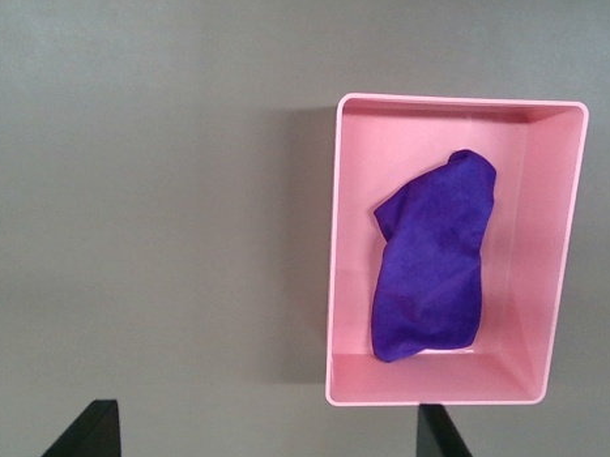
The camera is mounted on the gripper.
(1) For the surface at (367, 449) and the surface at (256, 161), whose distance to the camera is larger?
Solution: the surface at (367, 449)
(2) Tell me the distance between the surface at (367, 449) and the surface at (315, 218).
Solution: 32.1 cm
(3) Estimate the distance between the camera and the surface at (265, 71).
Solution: 54.8 cm
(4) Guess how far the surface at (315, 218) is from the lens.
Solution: 58.9 cm
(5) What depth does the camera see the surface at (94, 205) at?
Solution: 57.1 cm
